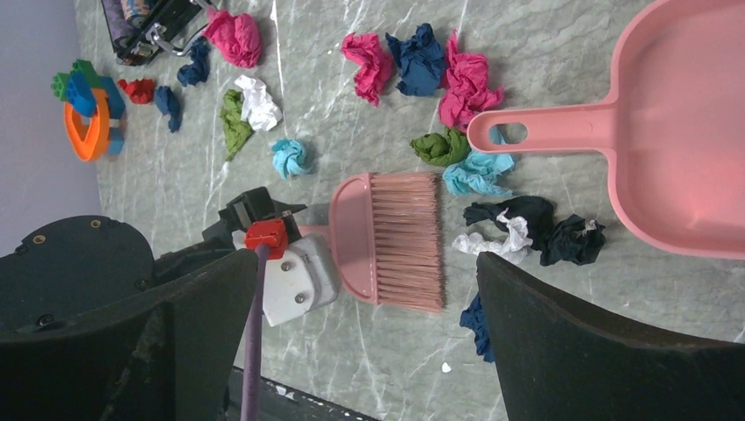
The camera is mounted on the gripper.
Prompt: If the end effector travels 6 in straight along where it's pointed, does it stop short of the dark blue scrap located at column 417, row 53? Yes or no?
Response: yes

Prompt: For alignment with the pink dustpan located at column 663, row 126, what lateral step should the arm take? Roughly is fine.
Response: right by 7 in

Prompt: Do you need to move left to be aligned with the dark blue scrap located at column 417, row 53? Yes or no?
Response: no

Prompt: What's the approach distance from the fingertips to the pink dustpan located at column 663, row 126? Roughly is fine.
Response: 4 in

